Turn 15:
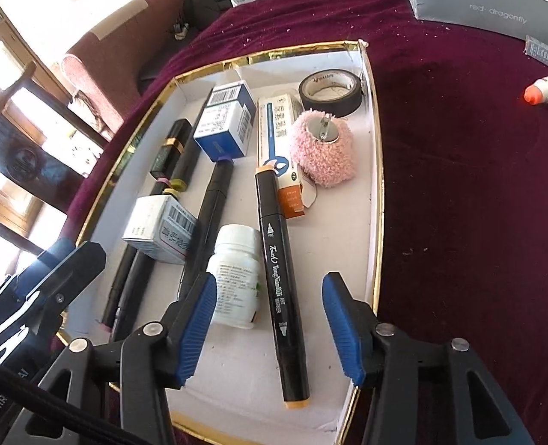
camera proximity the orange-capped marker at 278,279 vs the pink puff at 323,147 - the orange-capped marker
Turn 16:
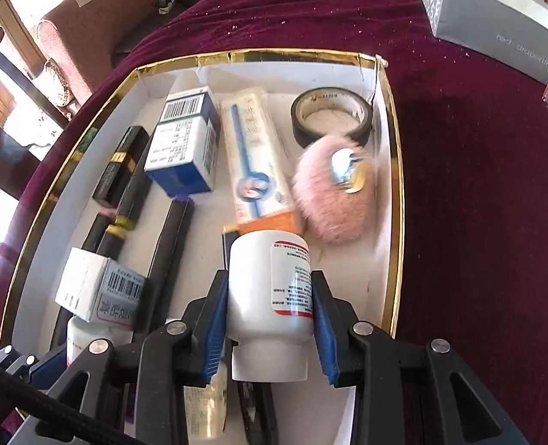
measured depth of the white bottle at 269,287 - 95 mm
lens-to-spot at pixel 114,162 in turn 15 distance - 292 mm
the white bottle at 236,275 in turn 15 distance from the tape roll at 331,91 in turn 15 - 195 mm
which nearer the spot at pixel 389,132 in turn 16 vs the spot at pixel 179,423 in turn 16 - the spot at pixel 179,423 in turn 16
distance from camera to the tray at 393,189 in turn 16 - 117 mm
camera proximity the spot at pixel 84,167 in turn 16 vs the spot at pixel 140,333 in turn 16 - the spot at pixel 140,333 in turn 16
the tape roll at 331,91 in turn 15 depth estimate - 229 mm
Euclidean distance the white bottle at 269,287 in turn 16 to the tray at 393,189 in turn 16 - 74 mm
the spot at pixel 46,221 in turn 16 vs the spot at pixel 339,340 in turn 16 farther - the spot at pixel 46,221 in turn 16
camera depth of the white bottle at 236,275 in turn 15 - 139 mm
